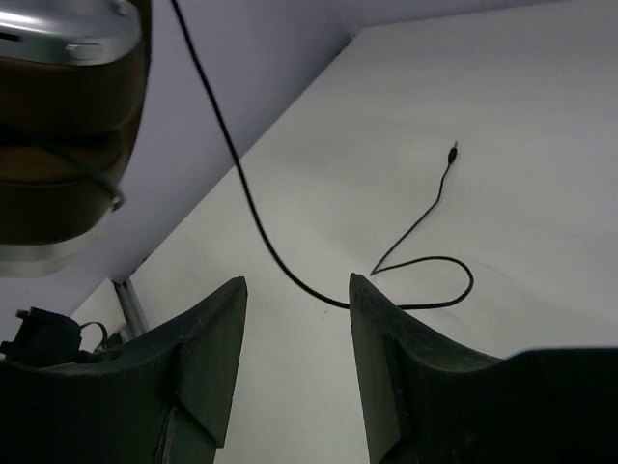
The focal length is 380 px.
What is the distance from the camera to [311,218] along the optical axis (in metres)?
0.507

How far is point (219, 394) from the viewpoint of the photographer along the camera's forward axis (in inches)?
4.17

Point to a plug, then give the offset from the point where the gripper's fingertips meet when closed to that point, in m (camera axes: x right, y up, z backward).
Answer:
[454, 149], offset (0.167, 0.115, -0.279)

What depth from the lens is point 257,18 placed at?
74.3cm

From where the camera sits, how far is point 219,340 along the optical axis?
10.5 centimetres

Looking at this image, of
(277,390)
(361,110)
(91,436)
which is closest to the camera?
(91,436)

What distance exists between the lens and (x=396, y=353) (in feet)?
0.248

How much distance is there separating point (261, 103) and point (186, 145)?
180 millimetres

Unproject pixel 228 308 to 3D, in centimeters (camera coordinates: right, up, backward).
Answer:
(-2.5, -2.3, -11.6)

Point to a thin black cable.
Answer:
(252, 207)

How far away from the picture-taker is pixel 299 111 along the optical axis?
72.5 cm

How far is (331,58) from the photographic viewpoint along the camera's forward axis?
2.813 feet

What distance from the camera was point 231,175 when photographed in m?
0.726

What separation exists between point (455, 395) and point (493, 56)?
56.1 centimetres

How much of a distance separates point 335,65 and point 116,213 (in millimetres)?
518

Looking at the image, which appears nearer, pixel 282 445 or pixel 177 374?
pixel 177 374

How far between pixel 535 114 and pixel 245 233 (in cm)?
39.9

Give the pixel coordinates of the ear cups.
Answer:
(58,125)

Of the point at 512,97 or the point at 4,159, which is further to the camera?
the point at 512,97

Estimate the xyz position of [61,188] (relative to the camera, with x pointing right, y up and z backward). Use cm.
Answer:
(-7.4, 1.4, -11.2)
